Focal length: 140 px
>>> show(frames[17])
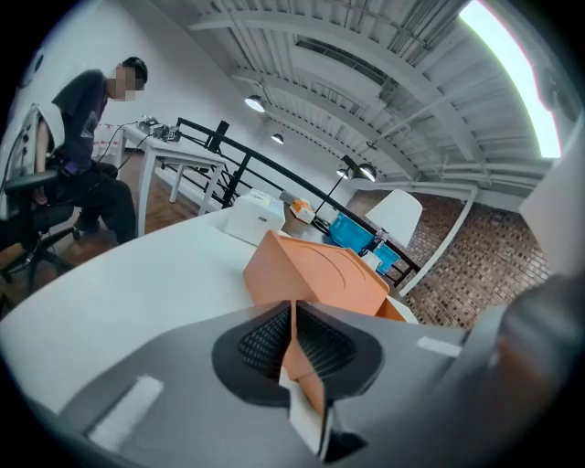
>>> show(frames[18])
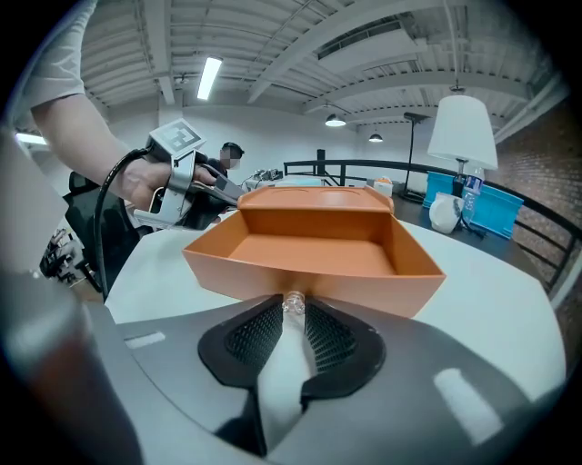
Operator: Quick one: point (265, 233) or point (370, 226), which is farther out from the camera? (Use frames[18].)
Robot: point (265, 233)
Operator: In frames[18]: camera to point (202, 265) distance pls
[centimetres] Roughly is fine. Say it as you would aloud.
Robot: twelve centimetres
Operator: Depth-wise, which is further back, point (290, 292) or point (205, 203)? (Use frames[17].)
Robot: point (205, 203)
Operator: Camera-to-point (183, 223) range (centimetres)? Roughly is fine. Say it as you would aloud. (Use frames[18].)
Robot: eighteen centimetres
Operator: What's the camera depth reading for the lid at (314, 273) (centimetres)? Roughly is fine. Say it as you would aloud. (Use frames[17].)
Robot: sixteen centimetres
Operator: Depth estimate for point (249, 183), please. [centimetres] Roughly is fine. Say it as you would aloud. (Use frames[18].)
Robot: one hundred forty-seven centimetres
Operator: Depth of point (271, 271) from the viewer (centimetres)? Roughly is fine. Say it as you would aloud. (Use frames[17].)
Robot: fourteen centimetres
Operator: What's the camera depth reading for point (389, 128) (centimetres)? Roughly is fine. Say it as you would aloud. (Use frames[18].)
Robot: three hundred sixty-eight centimetres
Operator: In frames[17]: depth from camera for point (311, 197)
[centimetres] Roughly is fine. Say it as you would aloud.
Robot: four hundred sixty-nine centimetres
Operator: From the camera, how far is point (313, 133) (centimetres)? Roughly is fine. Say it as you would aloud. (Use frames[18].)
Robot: three hundred eighty-eight centimetres
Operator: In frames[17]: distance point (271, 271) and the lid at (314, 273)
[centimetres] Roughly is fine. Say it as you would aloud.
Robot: five centimetres
